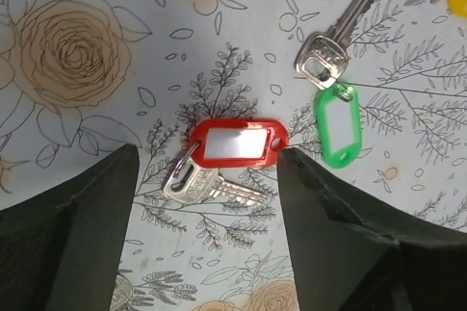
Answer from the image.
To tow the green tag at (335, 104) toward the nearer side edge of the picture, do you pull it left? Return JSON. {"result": "no"}
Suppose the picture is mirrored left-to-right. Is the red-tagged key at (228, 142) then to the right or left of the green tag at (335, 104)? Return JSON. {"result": "right"}
